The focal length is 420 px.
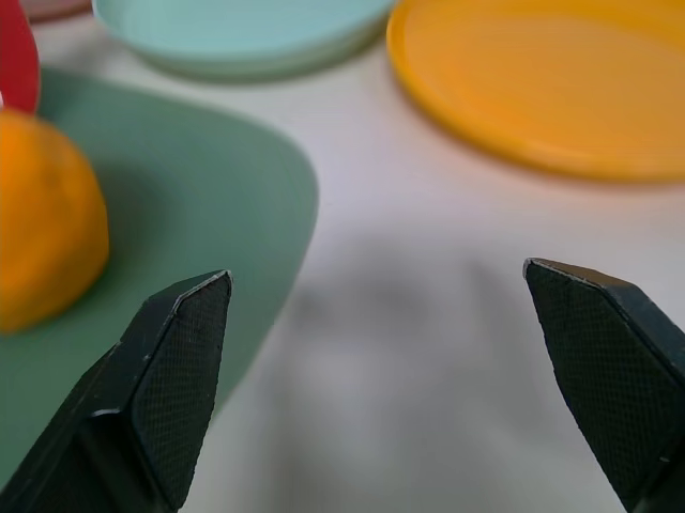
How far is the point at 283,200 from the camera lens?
0.18 m

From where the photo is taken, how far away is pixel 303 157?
194 millimetres

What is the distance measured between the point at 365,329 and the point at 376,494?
0.162ft

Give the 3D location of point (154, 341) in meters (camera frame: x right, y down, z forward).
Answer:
(-0.028, 0.013, 0.065)

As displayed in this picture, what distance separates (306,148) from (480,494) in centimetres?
15.3

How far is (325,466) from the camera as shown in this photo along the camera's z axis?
4.66 inches

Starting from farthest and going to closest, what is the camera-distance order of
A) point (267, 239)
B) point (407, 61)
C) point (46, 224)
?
point (407, 61) > point (267, 239) > point (46, 224)

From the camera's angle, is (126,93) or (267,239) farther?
(126,93)

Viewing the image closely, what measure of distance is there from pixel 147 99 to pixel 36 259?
0.14m

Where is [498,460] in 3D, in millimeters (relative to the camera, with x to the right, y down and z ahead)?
(41, 53, 108)

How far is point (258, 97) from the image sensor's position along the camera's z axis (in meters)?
0.22

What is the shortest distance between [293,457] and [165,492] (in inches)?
2.41

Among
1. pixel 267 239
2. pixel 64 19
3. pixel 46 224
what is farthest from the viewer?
pixel 64 19

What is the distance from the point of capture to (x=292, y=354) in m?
0.14

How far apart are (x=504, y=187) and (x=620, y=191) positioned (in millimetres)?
47

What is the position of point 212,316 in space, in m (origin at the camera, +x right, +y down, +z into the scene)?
(-0.026, 0.013, 0.088)

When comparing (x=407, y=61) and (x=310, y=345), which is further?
(x=407, y=61)

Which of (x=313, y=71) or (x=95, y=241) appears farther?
(x=313, y=71)

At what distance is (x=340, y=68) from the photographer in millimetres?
234

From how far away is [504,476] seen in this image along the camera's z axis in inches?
4.10

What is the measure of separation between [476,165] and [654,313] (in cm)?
12.9

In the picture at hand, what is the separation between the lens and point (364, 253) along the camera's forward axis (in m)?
0.16

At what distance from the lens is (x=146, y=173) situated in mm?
190
